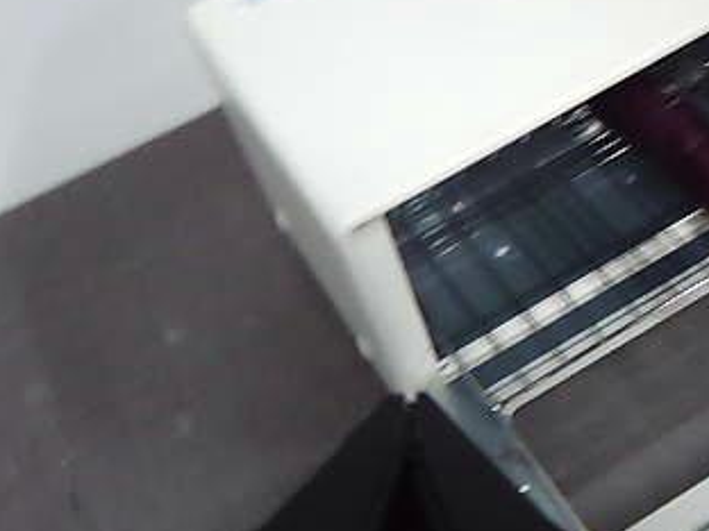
**Question:** Can you tell if the spot at <48, 189> is more than 0.4 m away from the camera? (yes/no)
**Answer:** Yes.

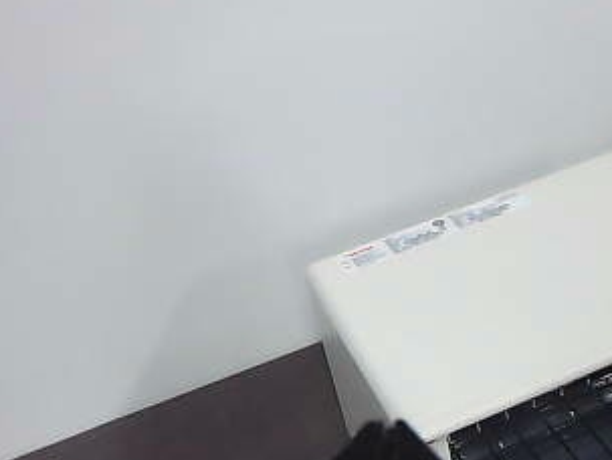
**Question:** Can you tell if the spot at <542, 134> is more than 0.5 m away from the camera? (yes/no)
**Answer:** Yes.

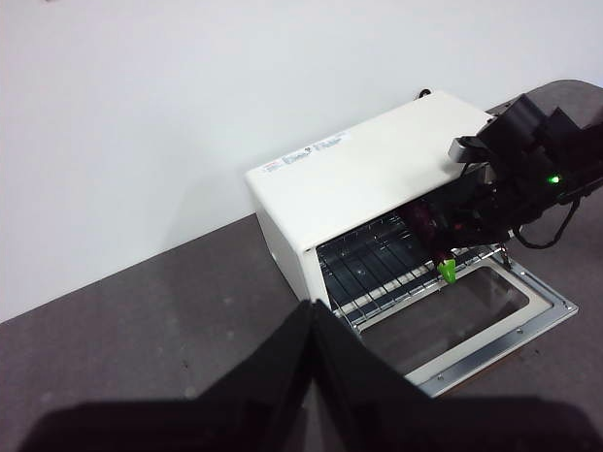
**Question:** Can you tell if the spot at <97, 150> is more than 0.51 m away from the camera? (yes/no)
**Answer:** Yes.

